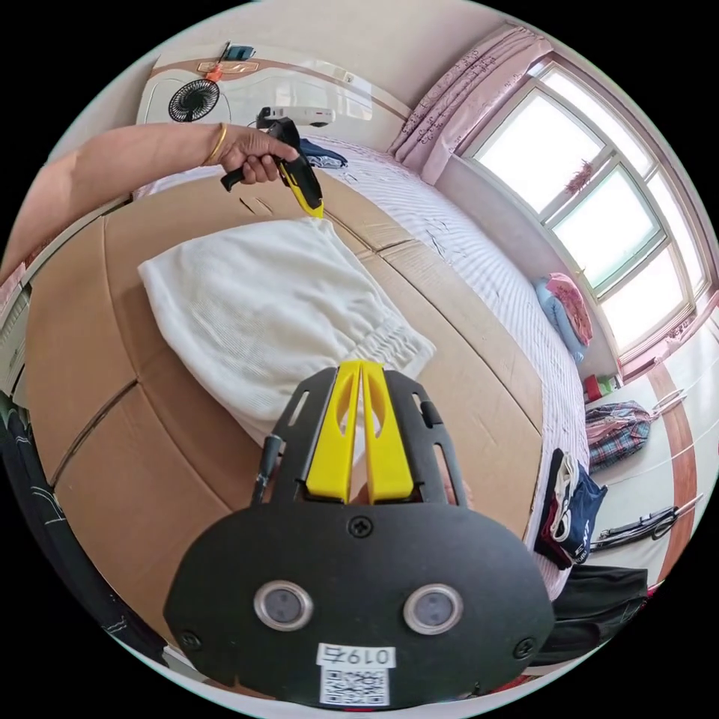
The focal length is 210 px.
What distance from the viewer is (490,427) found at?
0.47 m

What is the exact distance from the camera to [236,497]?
211 millimetres

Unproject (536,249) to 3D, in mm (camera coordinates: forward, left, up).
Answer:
(1726, -2051, 1372)

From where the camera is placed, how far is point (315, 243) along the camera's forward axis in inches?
15.64

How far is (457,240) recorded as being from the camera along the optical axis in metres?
1.25

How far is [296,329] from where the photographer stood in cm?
27.3

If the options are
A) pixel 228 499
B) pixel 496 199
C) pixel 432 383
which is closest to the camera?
pixel 228 499

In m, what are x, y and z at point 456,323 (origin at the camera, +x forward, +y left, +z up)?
(0.595, -0.288, 0.131)

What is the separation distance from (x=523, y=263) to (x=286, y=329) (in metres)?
2.82

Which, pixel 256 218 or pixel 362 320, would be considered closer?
pixel 362 320

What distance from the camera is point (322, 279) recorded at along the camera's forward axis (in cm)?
34.7

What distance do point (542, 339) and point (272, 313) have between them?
1.73 meters

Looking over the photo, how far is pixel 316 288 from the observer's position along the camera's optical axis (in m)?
0.33

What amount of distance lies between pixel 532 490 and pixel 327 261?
822 millimetres

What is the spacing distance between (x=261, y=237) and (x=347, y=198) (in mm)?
627

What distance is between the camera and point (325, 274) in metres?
0.35

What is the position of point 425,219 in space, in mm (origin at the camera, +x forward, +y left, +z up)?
(1150, -421, 957)

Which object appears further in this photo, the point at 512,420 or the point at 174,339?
the point at 512,420

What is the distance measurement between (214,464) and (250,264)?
1.001 ft

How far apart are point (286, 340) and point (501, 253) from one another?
2.71 metres

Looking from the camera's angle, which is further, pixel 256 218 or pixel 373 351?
pixel 256 218

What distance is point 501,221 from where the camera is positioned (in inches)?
69.82

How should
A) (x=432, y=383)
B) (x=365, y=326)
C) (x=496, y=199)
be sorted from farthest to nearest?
1. (x=496, y=199)
2. (x=432, y=383)
3. (x=365, y=326)
